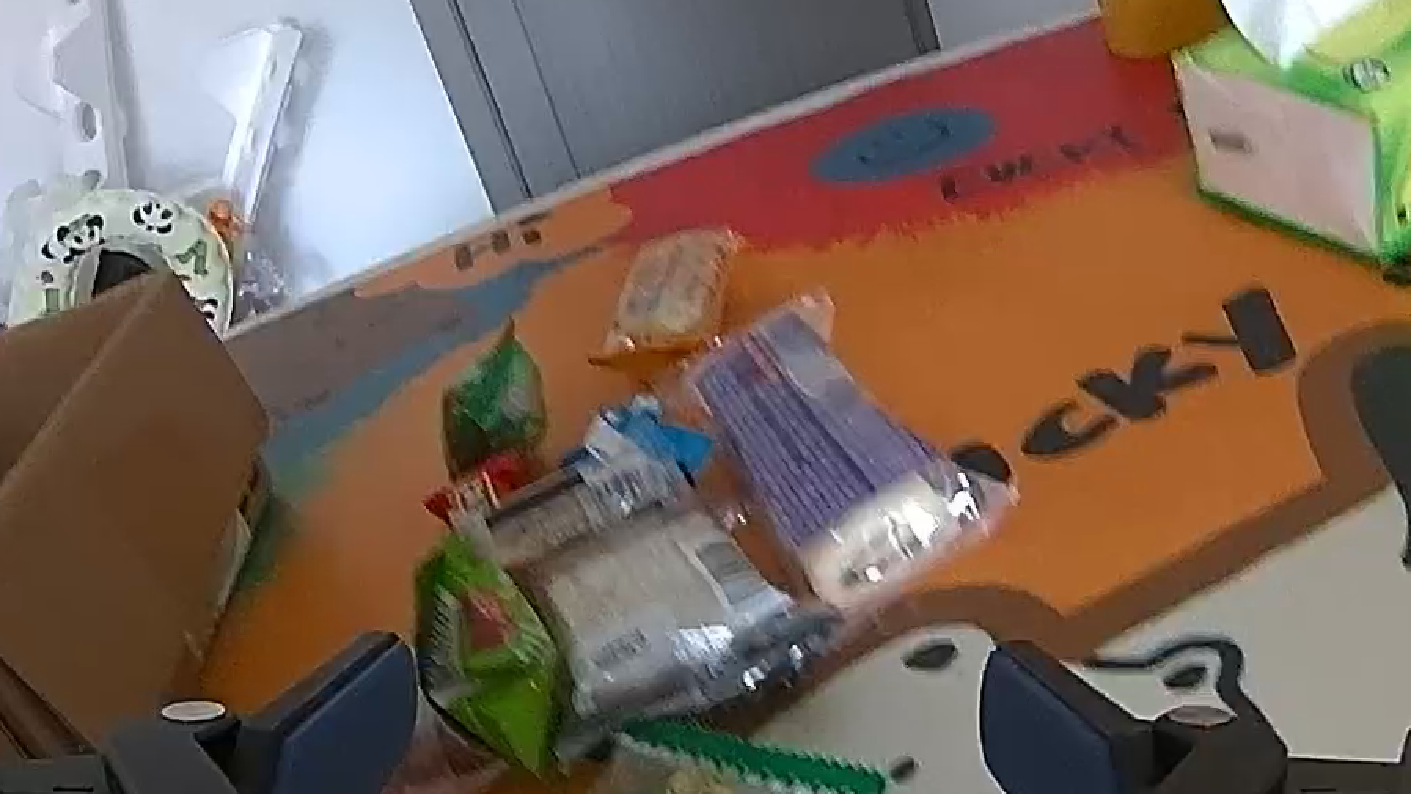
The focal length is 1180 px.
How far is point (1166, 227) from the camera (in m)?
0.410
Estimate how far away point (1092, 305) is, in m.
0.380
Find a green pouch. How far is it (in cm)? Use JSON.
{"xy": [484, 650], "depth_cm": 26.0}
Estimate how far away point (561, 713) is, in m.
0.261
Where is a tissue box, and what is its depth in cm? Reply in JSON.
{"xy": [1381, 123], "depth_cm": 31.1}
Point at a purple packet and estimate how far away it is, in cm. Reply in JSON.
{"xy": [828, 455], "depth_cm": 30.3}
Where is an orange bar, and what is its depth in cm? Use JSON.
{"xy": [670, 286], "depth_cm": 44.1}
